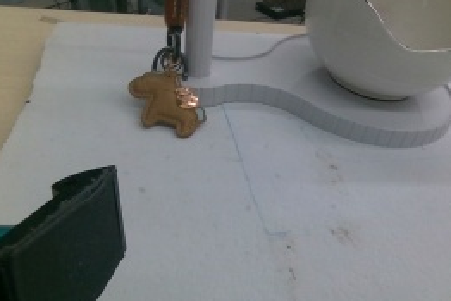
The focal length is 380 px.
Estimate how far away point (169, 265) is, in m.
0.175
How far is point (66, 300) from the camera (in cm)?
6.8
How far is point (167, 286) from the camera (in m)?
0.167
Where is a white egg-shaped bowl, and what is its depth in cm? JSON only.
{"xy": [396, 18], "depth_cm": 33.2}
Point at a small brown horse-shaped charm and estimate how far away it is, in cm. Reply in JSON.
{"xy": [171, 105], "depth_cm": 25.2}
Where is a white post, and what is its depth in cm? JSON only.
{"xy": [195, 36], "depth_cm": 26.2}
